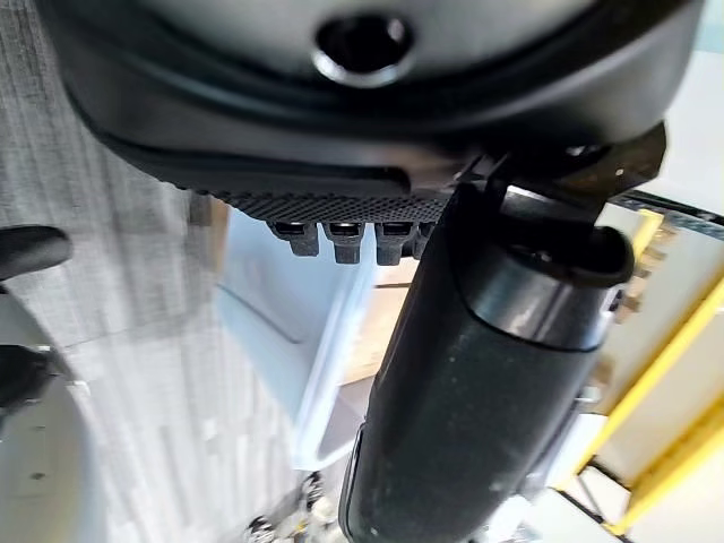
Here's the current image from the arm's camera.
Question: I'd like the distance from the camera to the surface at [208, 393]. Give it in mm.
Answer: 867

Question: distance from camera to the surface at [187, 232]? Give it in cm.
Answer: 66.2

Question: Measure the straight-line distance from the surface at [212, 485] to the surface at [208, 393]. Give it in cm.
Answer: 34.6

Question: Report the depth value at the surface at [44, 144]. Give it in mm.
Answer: 472

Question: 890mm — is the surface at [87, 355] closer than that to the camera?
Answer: Yes

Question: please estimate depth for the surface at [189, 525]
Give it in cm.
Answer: 99.9

